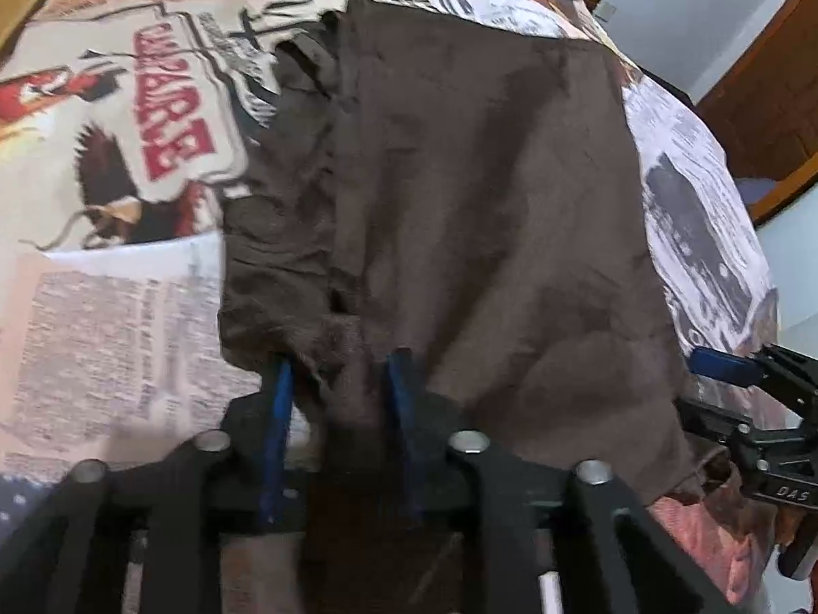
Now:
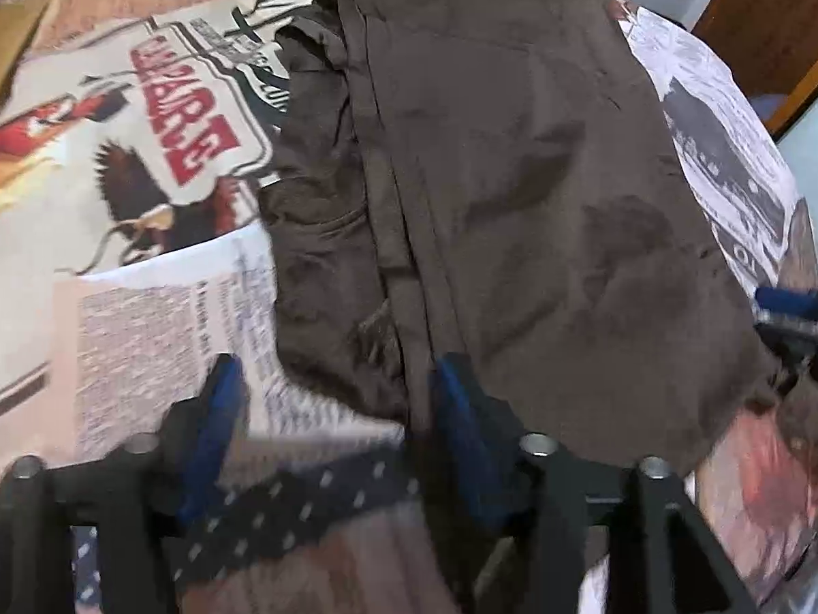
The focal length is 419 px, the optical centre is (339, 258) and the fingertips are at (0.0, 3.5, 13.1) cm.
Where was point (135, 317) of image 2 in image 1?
[86, 302]
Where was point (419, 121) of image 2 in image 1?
[392, 159]
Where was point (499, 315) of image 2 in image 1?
[434, 364]
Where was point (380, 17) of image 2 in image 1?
[376, 49]
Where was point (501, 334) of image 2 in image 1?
[432, 382]
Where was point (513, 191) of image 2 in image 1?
[472, 244]
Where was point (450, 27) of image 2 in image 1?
[444, 69]
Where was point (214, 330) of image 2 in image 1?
[156, 329]
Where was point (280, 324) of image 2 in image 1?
[219, 333]
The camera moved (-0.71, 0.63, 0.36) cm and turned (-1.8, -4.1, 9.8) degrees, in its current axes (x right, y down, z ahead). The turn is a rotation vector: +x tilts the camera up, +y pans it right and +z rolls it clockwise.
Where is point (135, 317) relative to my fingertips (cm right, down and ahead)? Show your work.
Same point in image 1: (86, 302)
Lens distortion: too large to triangulate
Depth ≈ 16.3 cm
Right of the camera ≈ -8.7 cm
Down from the camera ≈ 2.5 cm
Offset = (right, down, depth) - fingertips = (-8.7, 2.5, 16.3) - (0.0, 3.5, 13.1) = (-8.7, -1.0, 3.2) cm
Would the fingertips close on that exact spot? no
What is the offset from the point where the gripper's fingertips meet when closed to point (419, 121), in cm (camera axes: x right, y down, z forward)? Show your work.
Same point in image 1: (392, 159)
Lens distortion: too large to triangulate
Depth ≈ 18.3 cm
Right of the camera ≈ 3.7 cm
Down from the camera ≈ -6.3 cm
Offset = (right, down, depth) - fingertips = (3.7, -6.3, 18.3) - (0.0, 3.5, 13.1) = (3.7, -9.8, 5.2) cm
Would the fingertips close on that exact spot? no
